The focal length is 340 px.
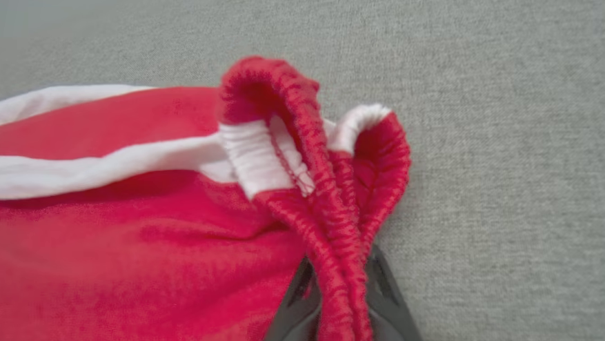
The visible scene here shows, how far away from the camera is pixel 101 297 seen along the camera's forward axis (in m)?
0.107

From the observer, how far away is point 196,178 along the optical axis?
0.407 feet

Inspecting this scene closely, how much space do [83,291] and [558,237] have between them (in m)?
0.139

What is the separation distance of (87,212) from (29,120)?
0.068m

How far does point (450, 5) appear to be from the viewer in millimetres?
159

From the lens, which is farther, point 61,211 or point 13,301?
point 61,211

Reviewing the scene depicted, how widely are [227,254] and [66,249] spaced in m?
0.064

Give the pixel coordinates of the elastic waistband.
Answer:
[300, 128]

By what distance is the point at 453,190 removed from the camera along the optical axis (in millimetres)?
99

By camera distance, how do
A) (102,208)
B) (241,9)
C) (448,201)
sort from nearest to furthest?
(448,201) → (102,208) → (241,9)

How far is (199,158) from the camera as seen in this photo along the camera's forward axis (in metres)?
0.122

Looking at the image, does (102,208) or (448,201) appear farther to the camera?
(102,208)

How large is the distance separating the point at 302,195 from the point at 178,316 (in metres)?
0.050

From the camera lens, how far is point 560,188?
90mm

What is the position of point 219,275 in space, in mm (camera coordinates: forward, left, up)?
(101, 24, -31)

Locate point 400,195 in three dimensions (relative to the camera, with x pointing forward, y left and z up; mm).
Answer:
(98, -28, -7)

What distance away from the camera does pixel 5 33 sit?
1.105 feet

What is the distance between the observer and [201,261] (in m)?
0.105
